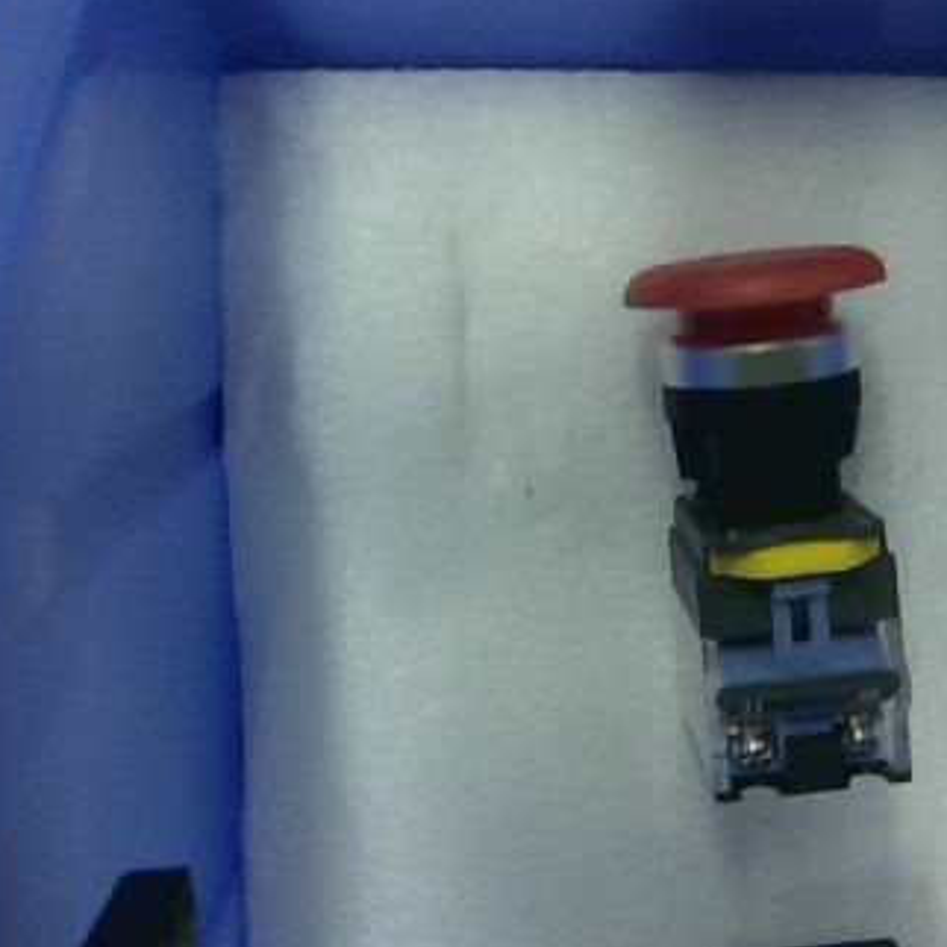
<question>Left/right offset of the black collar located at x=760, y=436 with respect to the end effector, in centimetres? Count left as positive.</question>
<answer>-2.5</answer>
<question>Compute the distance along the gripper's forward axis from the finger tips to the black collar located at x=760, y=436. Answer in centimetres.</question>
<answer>4.3</answer>
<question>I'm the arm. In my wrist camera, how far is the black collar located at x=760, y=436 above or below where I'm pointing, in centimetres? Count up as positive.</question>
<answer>4.9</answer>
